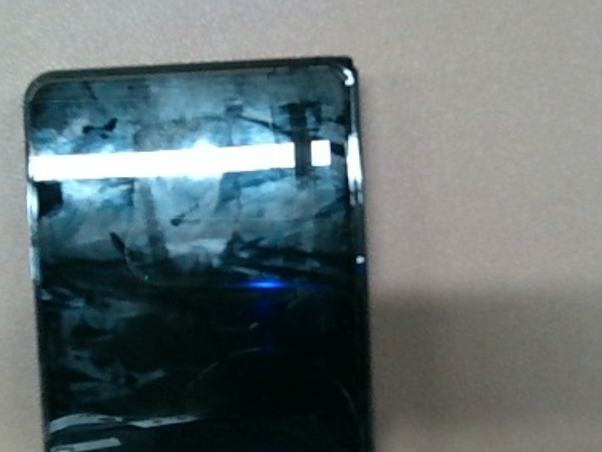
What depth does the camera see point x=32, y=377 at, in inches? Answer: Maybe 5.5 inches.
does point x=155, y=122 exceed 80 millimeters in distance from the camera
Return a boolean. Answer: True
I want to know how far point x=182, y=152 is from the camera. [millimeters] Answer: That's 131 millimeters.
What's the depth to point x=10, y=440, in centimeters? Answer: I'd say 14.0 centimeters.
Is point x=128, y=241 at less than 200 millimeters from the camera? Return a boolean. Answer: True
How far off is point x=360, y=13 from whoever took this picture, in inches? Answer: Maybe 5.7 inches.
